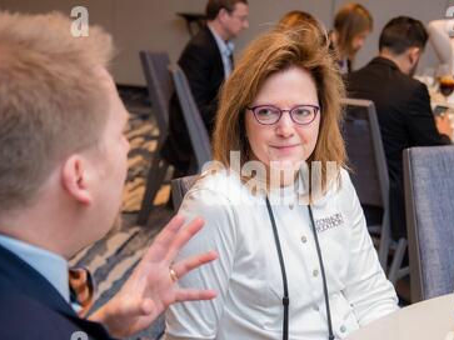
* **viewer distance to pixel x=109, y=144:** 144 centimetres.
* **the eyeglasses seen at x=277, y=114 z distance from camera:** 201 centimetres.
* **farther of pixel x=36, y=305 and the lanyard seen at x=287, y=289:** The lanyard seen at x=287, y=289.
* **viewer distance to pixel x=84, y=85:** 139 centimetres.
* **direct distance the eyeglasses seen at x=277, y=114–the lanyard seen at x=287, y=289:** 34 centimetres.
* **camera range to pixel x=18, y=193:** 138 centimetres.
